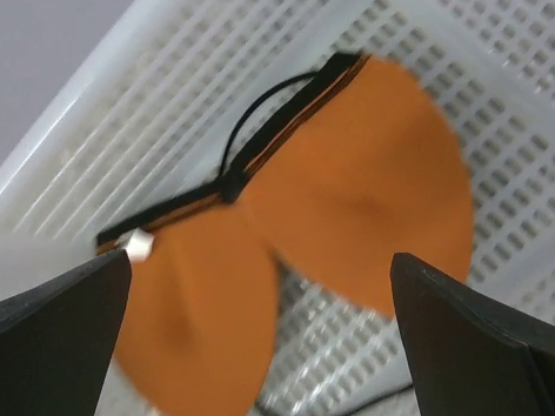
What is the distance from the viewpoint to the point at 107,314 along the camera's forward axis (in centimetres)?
13.3

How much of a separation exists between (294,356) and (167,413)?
0.278ft

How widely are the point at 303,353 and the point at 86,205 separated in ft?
0.55

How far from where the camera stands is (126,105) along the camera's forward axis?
252 mm

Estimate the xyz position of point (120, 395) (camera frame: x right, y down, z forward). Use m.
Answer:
(-0.116, 0.139, 0.339)

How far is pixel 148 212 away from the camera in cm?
30.3

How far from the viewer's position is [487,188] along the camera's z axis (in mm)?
270

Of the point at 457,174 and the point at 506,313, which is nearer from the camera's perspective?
the point at 506,313

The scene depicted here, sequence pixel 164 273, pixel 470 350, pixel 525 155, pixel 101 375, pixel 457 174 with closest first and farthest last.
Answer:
pixel 470 350 → pixel 101 375 → pixel 457 174 → pixel 525 155 → pixel 164 273

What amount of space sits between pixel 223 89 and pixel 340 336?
0.17 meters

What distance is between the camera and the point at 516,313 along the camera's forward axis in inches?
3.75

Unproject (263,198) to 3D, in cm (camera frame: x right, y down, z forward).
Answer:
(-0.8, -0.6, 28.2)

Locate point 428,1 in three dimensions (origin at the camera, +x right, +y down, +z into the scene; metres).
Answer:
(0.092, -0.125, 0.279)

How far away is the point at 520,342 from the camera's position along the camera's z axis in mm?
78

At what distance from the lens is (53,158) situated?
247 millimetres

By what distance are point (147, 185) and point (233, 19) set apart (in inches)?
4.85

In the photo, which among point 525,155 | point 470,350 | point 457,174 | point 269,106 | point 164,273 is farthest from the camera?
point 269,106

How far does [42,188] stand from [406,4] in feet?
0.80

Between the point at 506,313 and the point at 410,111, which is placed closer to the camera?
the point at 506,313

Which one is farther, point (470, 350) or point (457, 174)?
point (457, 174)

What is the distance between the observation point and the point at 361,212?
0.840 feet

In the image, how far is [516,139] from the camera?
266 millimetres

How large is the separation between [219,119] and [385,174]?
12.0 centimetres
